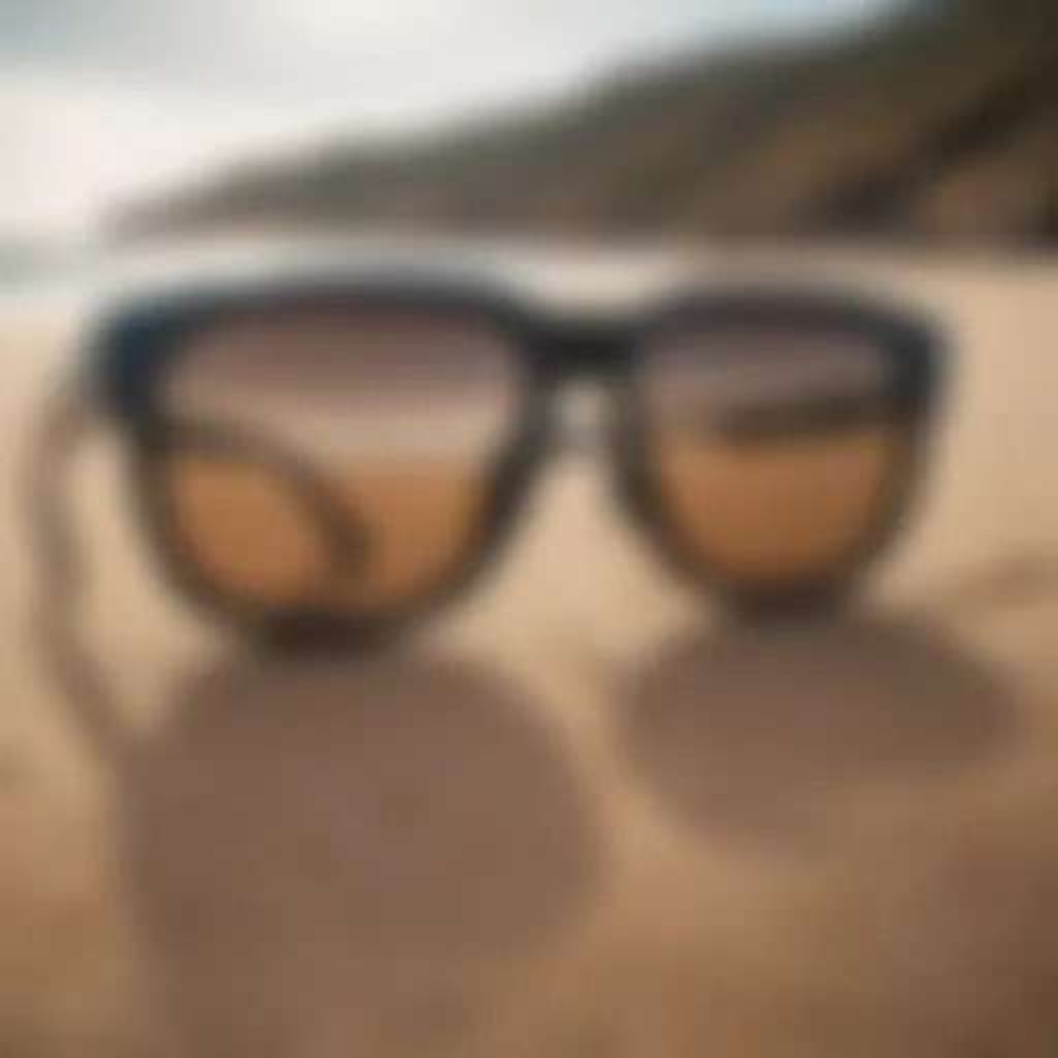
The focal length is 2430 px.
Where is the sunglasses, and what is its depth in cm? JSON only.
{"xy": [461, 428], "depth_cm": 40.4}
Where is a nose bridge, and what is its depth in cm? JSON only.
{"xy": [587, 350], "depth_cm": 39.7}
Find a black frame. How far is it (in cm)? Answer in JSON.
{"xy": [517, 470], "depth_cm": 40.1}
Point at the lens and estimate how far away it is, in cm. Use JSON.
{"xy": [352, 439], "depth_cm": 39.6}
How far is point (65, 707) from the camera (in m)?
0.373
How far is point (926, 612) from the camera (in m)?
0.395
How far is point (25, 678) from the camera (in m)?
0.373
